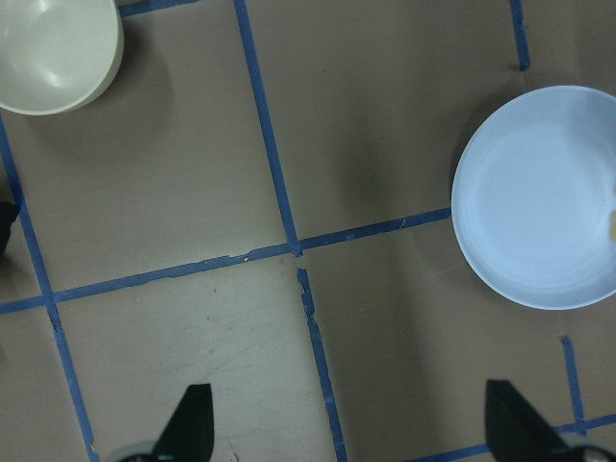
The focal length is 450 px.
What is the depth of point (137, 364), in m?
0.447
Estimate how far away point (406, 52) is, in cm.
41.8
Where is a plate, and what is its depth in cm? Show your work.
Position in the image: (539, 192)
Edges: (533, 90), (533, 307)
Span in pixels = 307 - 90 = 217 px
Actual span ~ 19.6 cm
Depth = focal length * actual span / span in pixels = 450 * 19.6 / 217 = 40.6 cm
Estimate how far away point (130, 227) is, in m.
0.433
